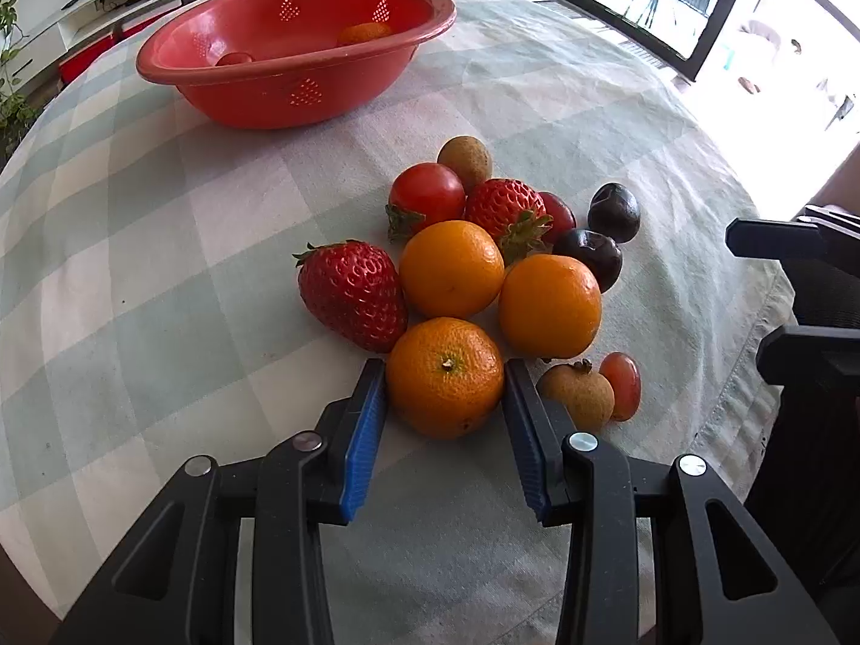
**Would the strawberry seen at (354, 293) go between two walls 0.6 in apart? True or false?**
False

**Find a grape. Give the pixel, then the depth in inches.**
(621, 384), 5 in

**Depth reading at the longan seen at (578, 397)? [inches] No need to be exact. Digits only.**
4

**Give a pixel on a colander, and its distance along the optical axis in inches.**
(298, 85), 6 in

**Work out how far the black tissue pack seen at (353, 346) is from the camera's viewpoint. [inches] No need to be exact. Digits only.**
Not found

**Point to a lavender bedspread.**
Not in the image

